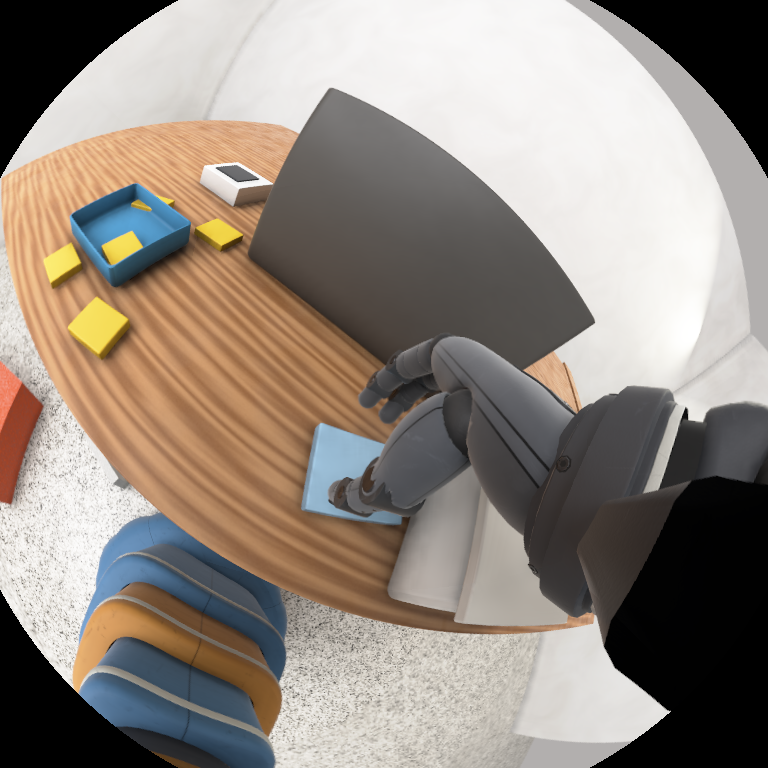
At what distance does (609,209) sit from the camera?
2.832 feet

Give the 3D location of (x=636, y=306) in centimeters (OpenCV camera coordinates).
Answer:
(170.5, -52.3, 113.0)

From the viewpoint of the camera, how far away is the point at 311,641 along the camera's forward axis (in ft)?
1.877

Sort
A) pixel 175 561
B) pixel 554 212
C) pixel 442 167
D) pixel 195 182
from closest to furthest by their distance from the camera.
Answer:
pixel 442 167, pixel 195 182, pixel 175 561, pixel 554 212

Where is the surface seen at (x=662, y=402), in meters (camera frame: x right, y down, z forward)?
(0.060, 0.004, 0.034)

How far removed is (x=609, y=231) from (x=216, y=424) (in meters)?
1.894

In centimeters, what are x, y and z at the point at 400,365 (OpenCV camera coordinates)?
(1.0, -1.2, 16.5)

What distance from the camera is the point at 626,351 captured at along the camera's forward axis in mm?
1350

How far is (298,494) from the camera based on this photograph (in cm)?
18.8

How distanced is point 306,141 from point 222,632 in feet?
1.968

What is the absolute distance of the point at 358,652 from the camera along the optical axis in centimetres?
61.7

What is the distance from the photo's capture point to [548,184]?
3.104 feet

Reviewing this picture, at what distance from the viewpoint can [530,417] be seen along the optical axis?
0.202 feet

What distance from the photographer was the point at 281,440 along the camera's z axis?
202 millimetres

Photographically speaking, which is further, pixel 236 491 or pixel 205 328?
pixel 205 328

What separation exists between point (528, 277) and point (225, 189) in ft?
1.428

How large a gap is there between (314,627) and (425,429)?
1017 millimetres

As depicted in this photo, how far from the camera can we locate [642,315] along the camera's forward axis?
3.738 feet

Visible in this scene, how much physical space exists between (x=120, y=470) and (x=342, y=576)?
0.188m

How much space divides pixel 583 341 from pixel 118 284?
7.019 ft

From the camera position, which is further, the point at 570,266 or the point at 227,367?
the point at 570,266

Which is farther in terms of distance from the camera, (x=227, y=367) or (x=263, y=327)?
(x=263, y=327)

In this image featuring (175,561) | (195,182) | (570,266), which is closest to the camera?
(195,182)
